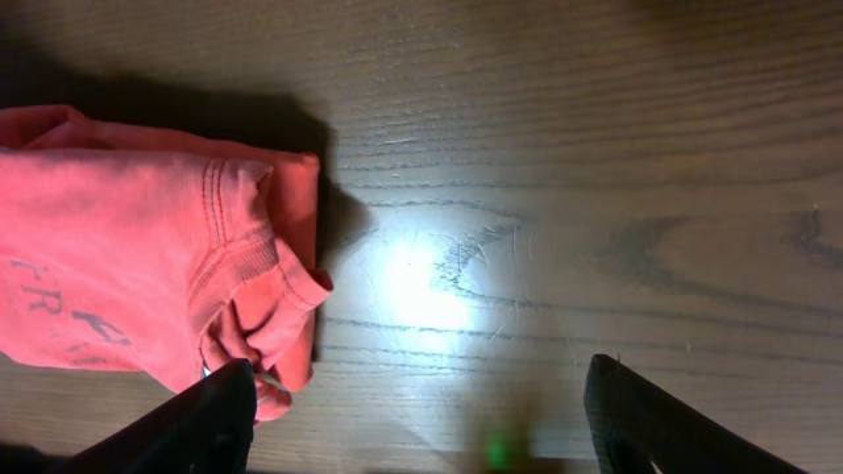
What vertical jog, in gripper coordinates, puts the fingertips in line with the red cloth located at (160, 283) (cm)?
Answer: 3.7 centimetres down
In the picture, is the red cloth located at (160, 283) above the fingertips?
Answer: yes
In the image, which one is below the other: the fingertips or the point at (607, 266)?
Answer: the fingertips
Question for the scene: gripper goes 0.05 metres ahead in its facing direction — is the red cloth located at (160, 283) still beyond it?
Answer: yes
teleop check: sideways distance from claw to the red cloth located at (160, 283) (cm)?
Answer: 12.7 centimetres to the left
